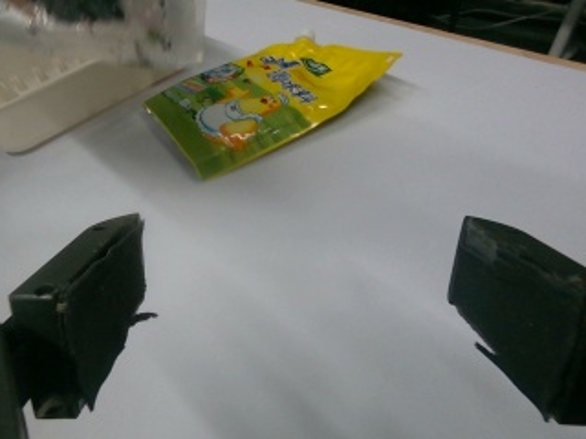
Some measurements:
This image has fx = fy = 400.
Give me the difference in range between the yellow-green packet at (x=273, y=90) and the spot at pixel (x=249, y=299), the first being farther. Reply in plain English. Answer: 112 mm farther.
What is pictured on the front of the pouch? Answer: a cartoon duck or chick
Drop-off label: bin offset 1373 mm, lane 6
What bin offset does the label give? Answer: The label gives a bin offset of 1373 mm.
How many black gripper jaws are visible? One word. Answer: Two
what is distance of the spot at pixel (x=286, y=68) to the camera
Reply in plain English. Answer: Depth: 364 mm.
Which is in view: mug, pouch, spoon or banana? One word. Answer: Pouch
